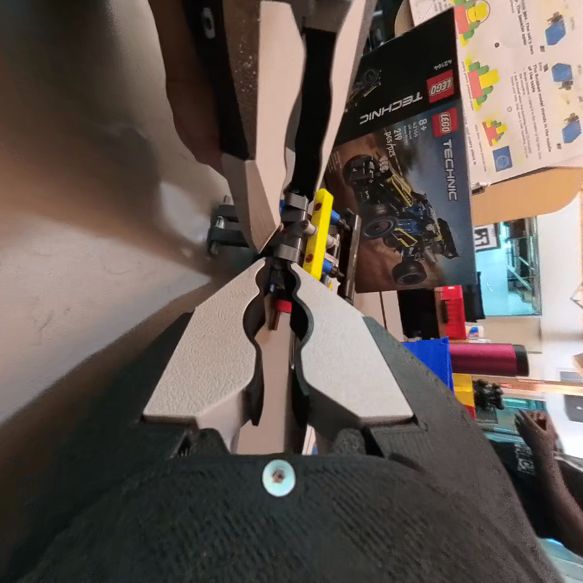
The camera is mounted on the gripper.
estimated depth of the surface at (179, 347):
8 centimetres
the surface at (402, 136) depth value:
28 centimetres
farther target (the surface at (29, 11), the surface at (143, 128)):
The surface at (143, 128)
camera-to-surface at (28, 312) distance:
9 centimetres
dist the surface at (229, 82) to the surface at (179, 347):
8 centimetres
the surface at (19, 106) camera range:
9 centimetres
